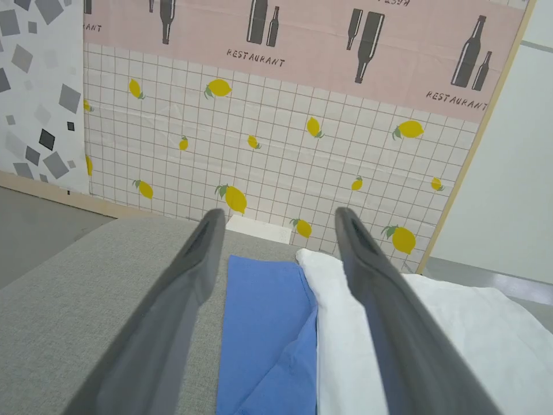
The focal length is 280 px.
measured depth of pixel [532, 221]: 108.9 cm
measured depth of pixel [228, 183]: 98.7 cm
measured depth of pixel [14, 106]: 97.8 cm
